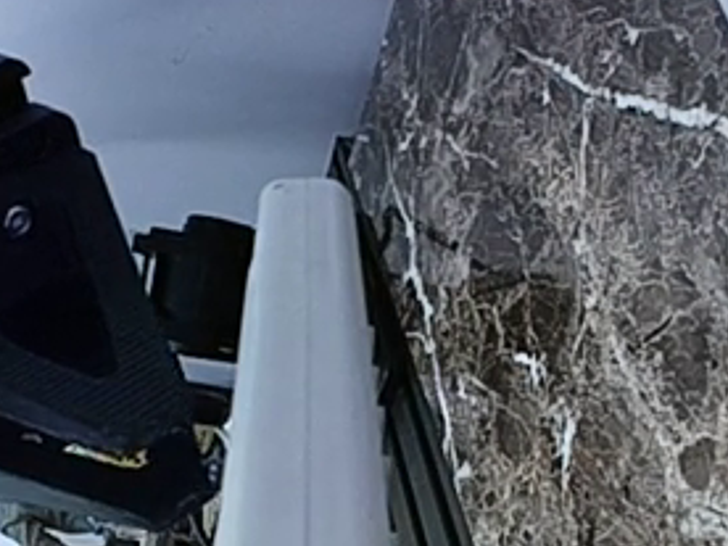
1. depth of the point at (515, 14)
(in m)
Approx. 0.433 metres
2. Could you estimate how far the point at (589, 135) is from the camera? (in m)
Approx. 0.345 metres
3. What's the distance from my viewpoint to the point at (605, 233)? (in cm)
Approx. 32.2 centimetres
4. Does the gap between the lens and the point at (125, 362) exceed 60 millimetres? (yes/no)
Yes
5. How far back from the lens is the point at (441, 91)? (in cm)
Approx. 53.0 centimetres
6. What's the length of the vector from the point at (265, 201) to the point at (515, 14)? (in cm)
Approx. 32.2 centimetres
